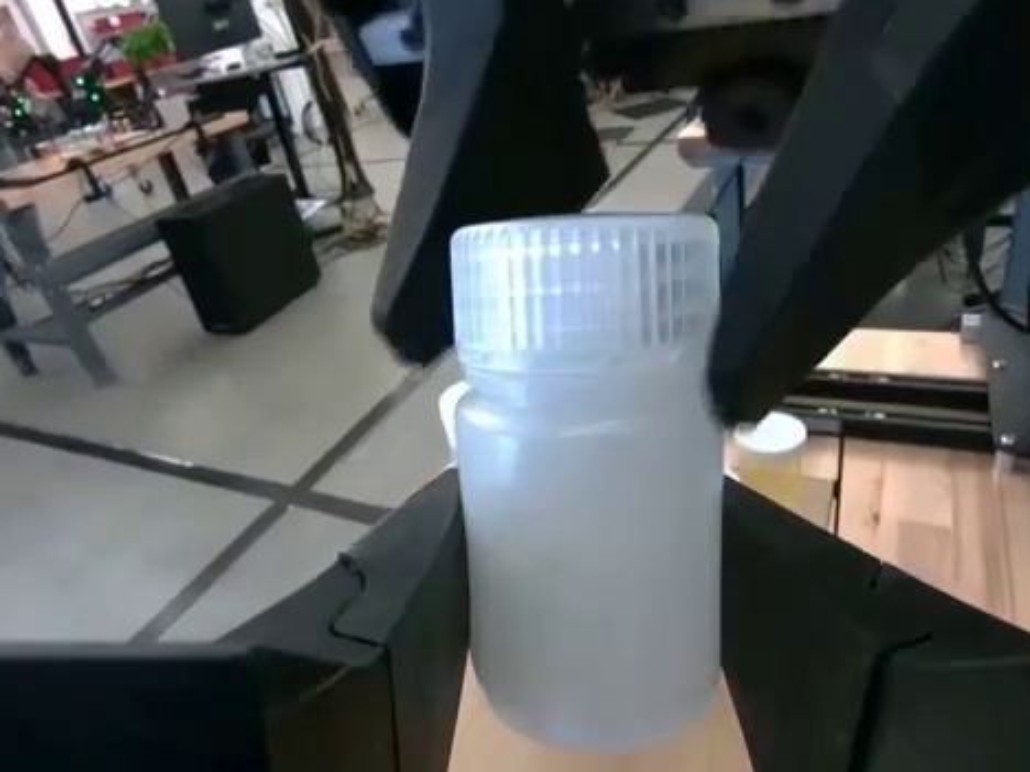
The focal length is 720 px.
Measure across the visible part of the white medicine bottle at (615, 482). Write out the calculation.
True size ≈ 3.3 cm
Edge pixels: (461, 484), (721, 481)
Apparent size = sqrt((721 - 461)^2 + (484 - 481)^2) = 260 px
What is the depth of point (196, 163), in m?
3.72
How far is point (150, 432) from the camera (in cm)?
255.9
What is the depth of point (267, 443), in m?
2.36
